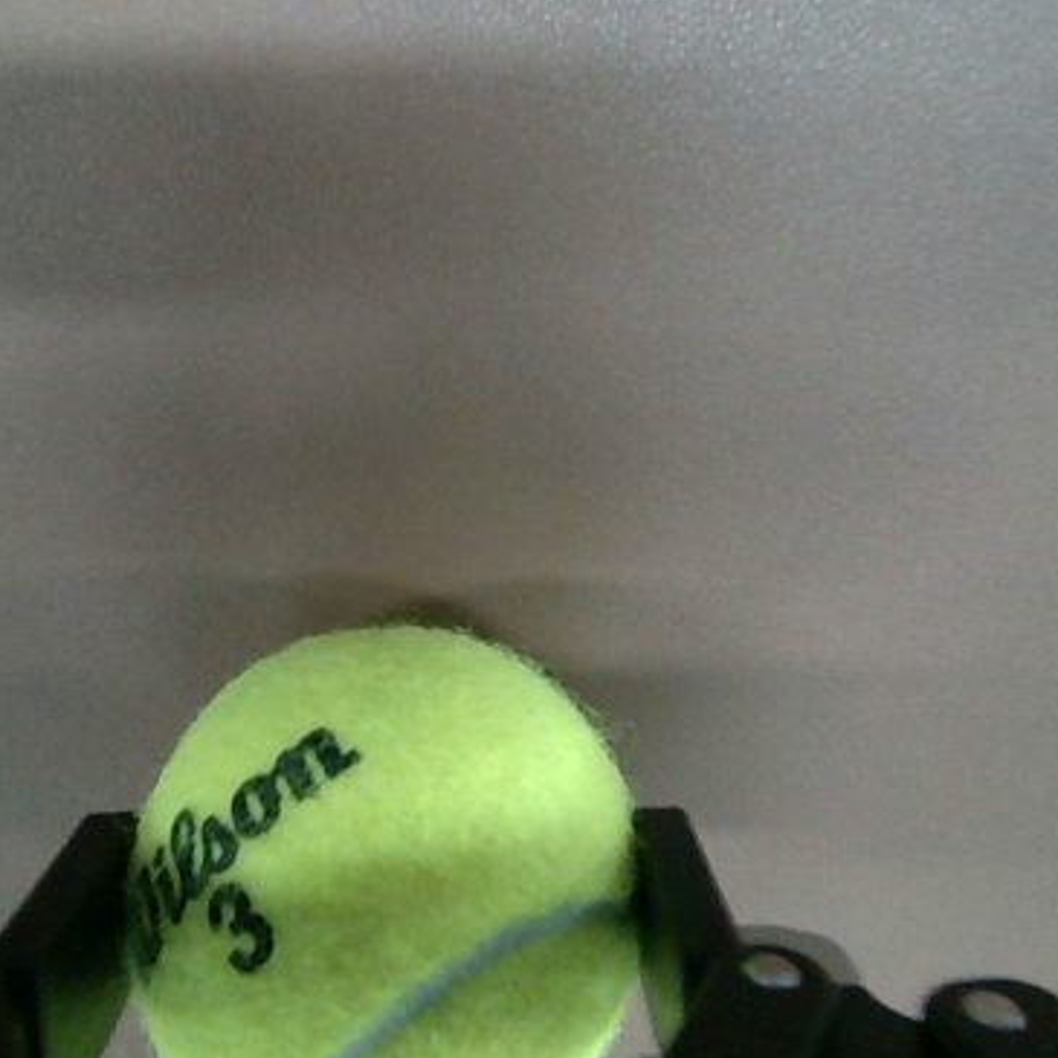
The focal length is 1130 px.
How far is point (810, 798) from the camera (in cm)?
17.7
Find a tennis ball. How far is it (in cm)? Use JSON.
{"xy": [384, 940], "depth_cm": 12.0}
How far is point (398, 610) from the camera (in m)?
0.169
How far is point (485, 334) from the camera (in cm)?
15.5
